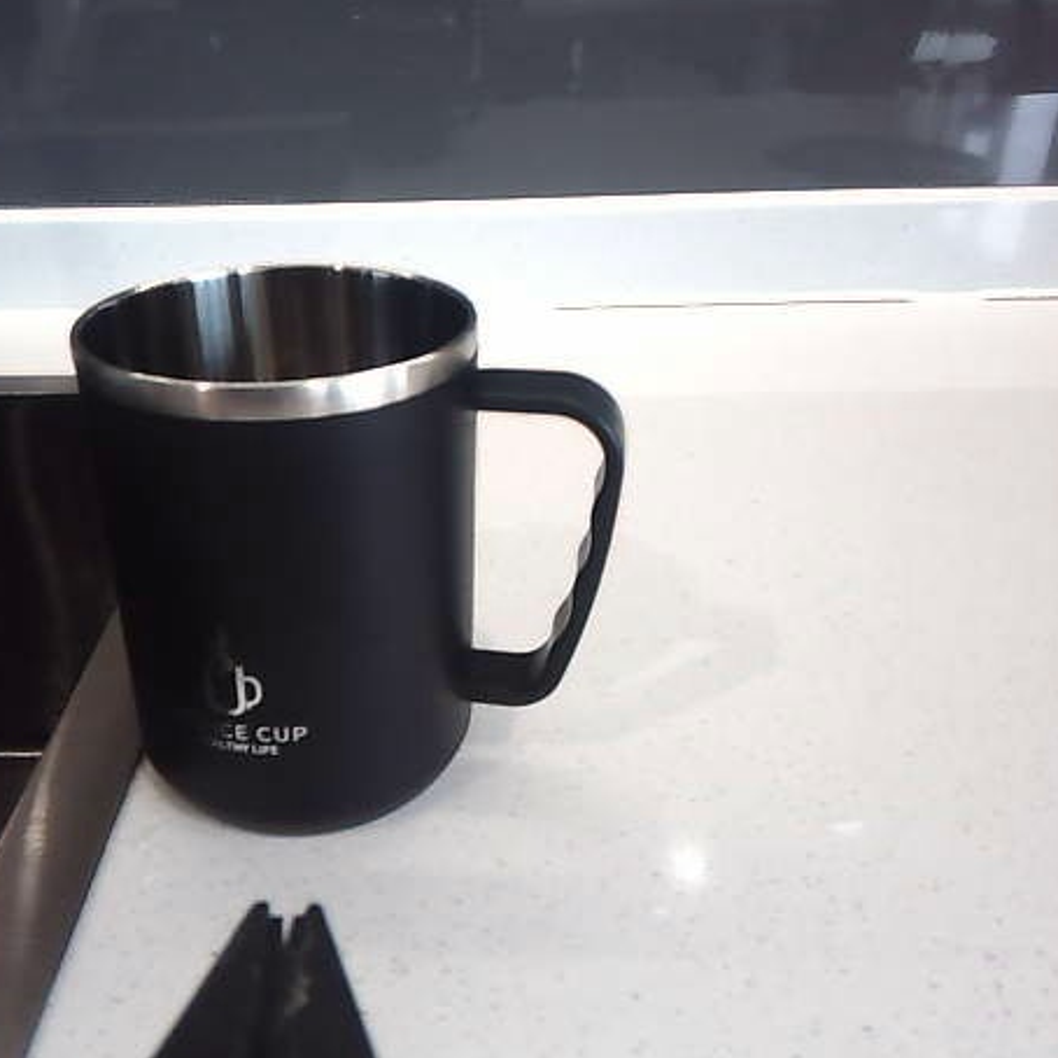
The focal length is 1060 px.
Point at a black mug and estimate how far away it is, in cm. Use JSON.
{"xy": [280, 413], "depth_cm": 18.2}
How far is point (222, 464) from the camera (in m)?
0.186
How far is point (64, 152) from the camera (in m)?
0.575
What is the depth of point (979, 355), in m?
0.511
